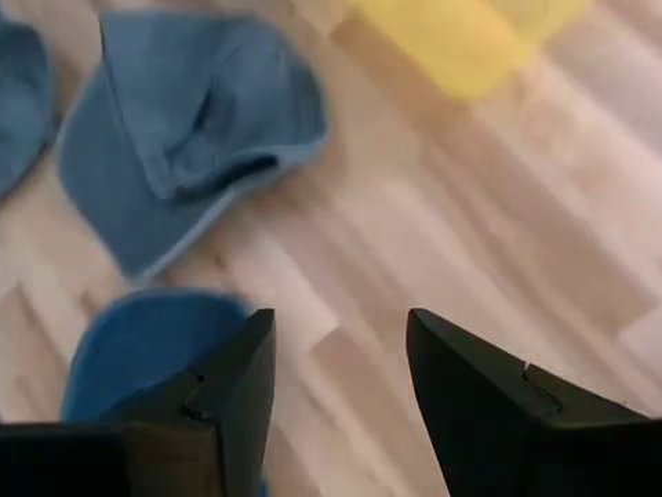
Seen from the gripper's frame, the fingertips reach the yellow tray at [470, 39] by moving 104 mm to the right, 85 mm up and 248 mm forward.
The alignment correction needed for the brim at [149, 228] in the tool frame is 140 mm to the left and 55 mm down.
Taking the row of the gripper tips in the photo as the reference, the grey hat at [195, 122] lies above it.
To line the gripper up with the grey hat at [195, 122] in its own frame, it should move 101 mm to the left and 27 mm up.
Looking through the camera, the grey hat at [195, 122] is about 360 mm away.
